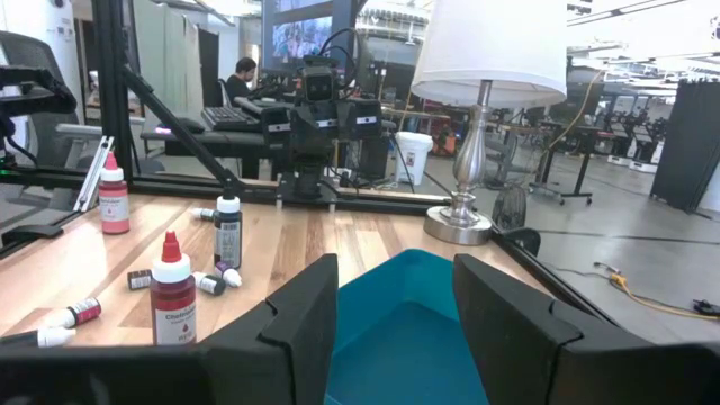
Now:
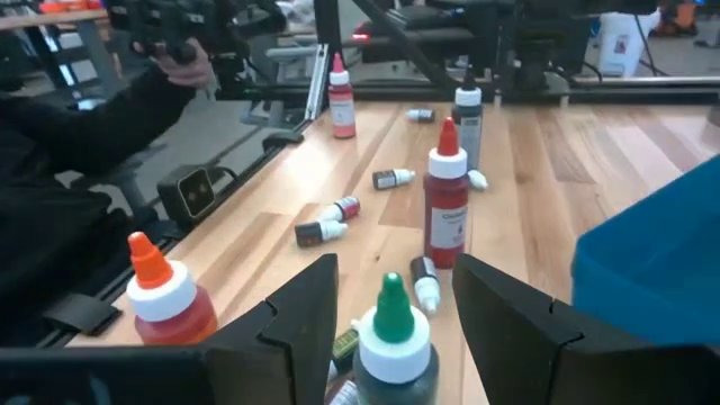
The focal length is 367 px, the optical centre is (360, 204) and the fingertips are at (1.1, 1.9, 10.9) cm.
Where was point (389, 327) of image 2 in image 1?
out of view
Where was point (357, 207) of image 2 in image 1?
[96, 310]
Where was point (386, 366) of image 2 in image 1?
out of view
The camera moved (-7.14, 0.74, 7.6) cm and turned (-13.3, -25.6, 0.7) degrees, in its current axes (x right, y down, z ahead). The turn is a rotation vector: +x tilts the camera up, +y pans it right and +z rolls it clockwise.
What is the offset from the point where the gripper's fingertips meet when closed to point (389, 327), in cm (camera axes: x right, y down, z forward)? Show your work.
In image 1: out of view, so can't triangulate
Depth ≈ 12.8 cm
Right of the camera = (x - centre x) · depth / focal length = (389 - 360) · 12.8 / 367 = 1.0 cm
Down from the camera = (y - centre y) · depth / focal length = (327 - 204) · 12.8 / 367 = 4.3 cm
Offset = (right, down, depth) - fingertips = (1.0, 4.3, 12.8) - (1.1, 1.9, 10.9) = (-0.1, 2.4, 1.9) cm
If I closed now, would that point be between the fingertips? no
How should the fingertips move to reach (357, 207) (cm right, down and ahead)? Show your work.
In image 1: (96, 310)
Lens distortion: small
Without the rotation = (96, 310) rotated by (13.3, 25.6, -0.7) degrees = (300, 212)
Shift in x = 300 - 357 = -57 px
Pixels from centre = 300 - 360 = -60 px
Depth = (focal length · move right - pixels from centre · move ahead) / shift = (367 · (-7.14) - (-60) · 7.6) / (-57) = (-2620.38 - (-456)) / (-57) = -2164.38 / (-57) = 38.0 cm
Right of the camera = (x - centre x) · depth / focal length = (357 - 360) · 38.0 / 367 = -0.3 cm
Down from the camera = (y - centre y) · depth / focal length = (207 - 204) · 38.0 / 367 = 0.3 cm
Offset = (right, down, depth) - fingertips = (-0.3, 0.3, 38.0) - (1.1, 1.9, 10.9) = (-1.4, -1.6, 27.1) cm
If I closed now, would that point be between the fingertips? no
